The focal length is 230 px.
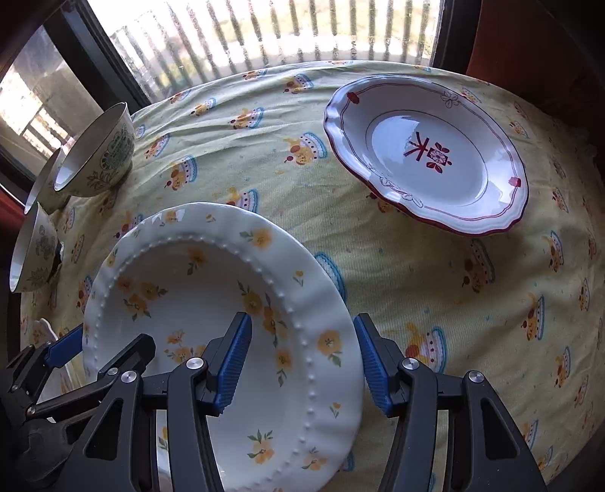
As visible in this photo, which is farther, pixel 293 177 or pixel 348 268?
pixel 293 177

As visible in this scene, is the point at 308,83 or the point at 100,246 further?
the point at 308,83

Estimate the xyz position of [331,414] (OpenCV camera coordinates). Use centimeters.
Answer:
(1.4, 6.7, 8.5)

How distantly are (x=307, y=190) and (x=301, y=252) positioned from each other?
71 mm

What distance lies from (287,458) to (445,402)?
0.075m

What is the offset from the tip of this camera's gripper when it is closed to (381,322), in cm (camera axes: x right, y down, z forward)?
(4.7, 0.1, 0.1)

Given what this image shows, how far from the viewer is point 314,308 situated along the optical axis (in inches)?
3.99

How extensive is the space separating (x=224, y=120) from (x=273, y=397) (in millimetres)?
248

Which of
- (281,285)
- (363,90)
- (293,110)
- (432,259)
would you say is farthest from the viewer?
(293,110)

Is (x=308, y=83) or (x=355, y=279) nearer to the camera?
(x=355, y=279)

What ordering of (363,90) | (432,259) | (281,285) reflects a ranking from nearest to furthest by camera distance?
(281,285)
(432,259)
(363,90)

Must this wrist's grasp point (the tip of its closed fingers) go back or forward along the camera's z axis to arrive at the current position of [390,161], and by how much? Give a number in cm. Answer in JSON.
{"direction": "forward", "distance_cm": 2.9}

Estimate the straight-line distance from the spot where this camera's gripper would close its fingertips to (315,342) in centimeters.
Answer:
3.3

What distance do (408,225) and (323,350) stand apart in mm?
103

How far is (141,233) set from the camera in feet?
0.424

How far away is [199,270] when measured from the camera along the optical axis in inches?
5.24

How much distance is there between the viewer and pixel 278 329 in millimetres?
113

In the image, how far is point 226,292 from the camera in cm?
13.0

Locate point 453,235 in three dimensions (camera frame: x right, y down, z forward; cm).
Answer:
(10.8, -1.7, 13.8)

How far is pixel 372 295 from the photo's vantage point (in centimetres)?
13.5

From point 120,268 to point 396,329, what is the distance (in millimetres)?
187

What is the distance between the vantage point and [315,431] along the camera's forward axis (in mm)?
83

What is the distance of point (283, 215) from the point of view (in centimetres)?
16.0

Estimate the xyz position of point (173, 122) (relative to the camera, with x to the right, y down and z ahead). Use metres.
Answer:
(-0.159, -0.170, 0.222)

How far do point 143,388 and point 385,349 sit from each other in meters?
0.096

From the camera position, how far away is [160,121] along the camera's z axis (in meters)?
0.230

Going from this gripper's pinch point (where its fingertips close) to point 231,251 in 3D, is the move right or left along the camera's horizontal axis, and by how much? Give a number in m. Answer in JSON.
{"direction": "left", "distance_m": 0.037}
